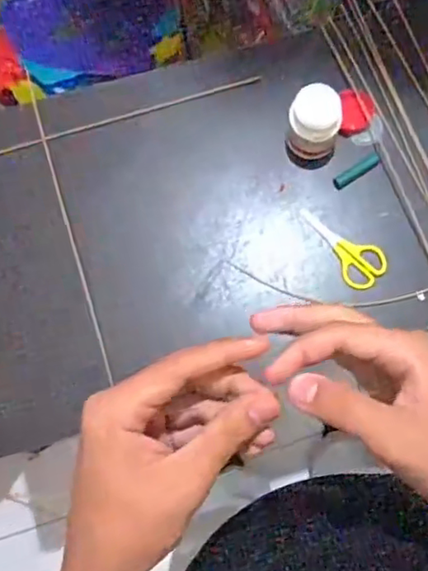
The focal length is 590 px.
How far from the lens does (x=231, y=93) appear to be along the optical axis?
0.721 metres

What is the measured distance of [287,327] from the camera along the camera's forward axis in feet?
1.169

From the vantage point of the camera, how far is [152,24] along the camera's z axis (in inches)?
54.82

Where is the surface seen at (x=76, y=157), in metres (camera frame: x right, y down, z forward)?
(-0.161, -0.151, 0.714)

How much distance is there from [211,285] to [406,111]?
1.048ft

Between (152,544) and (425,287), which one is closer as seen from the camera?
(152,544)

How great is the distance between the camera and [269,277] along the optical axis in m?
0.686

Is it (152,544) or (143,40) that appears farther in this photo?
(143,40)

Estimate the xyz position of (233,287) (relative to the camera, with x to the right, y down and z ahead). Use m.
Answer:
(0.025, 0.002, 0.689)

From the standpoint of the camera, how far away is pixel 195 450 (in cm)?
30.4

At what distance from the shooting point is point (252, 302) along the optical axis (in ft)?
2.233

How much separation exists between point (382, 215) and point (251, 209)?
0.157m

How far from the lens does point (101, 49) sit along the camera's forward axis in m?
1.394

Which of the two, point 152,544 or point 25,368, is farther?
point 25,368

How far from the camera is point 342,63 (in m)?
0.716

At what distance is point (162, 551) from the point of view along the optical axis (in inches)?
11.81

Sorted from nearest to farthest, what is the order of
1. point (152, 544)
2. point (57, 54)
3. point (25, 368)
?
point (152, 544), point (25, 368), point (57, 54)

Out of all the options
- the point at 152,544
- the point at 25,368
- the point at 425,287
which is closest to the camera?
the point at 152,544

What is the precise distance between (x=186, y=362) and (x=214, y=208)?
433 mm

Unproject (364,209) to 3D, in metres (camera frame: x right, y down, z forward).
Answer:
(0.180, -0.091, 0.690)

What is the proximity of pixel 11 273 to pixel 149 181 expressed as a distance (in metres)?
0.207

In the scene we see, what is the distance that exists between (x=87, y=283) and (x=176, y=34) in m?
0.913

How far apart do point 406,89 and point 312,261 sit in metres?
0.245
